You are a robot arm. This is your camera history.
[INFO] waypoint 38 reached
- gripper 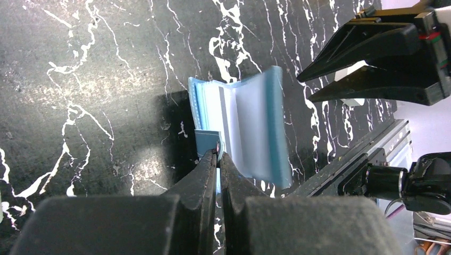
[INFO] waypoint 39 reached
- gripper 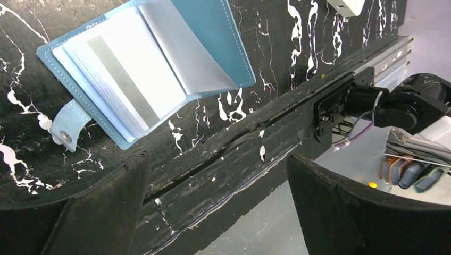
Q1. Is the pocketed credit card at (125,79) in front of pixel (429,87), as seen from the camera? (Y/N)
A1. Y.

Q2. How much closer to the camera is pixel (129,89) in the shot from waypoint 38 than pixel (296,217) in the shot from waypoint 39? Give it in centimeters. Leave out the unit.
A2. 27.3

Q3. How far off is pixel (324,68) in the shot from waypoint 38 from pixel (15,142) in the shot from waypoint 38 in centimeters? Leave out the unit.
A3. 27.8

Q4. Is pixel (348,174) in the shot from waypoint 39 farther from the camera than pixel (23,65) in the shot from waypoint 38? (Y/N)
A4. Y.

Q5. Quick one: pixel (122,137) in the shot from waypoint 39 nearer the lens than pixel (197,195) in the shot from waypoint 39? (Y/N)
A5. Y.

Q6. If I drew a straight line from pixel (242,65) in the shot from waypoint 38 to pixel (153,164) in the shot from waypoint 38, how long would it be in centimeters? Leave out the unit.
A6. 15.1

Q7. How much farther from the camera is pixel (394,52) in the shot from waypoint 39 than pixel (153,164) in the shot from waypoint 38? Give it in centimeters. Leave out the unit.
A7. 32.8

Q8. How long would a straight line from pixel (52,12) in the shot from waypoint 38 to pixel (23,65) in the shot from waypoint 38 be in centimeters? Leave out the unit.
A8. 4.4

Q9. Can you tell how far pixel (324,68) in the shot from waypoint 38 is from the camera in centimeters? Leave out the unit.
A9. 25.1

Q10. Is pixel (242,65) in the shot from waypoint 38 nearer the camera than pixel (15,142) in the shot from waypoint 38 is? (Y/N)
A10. N.

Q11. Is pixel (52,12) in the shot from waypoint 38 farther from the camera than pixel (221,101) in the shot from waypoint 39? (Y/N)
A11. N.

